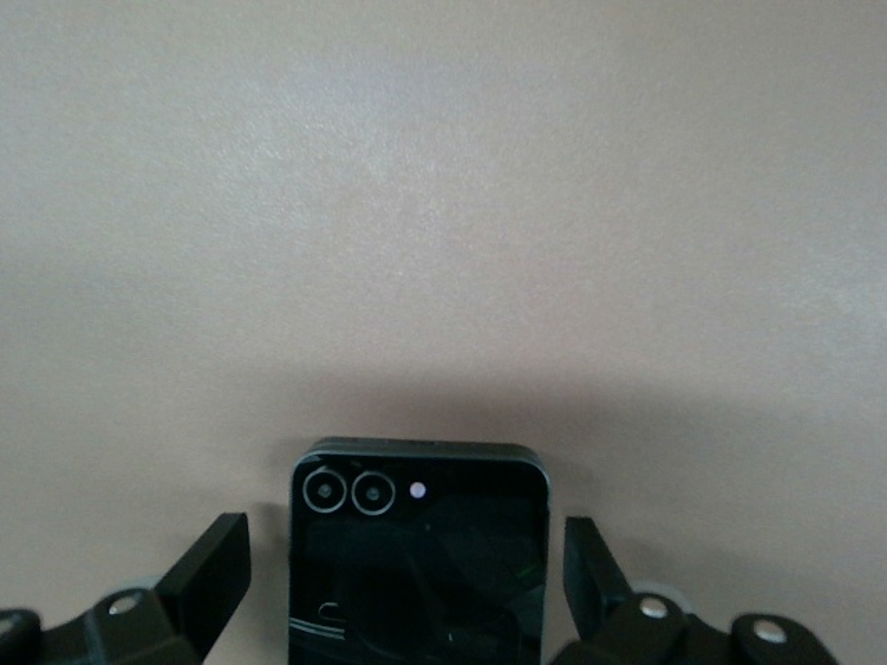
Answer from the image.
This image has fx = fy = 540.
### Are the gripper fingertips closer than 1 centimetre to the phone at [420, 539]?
no

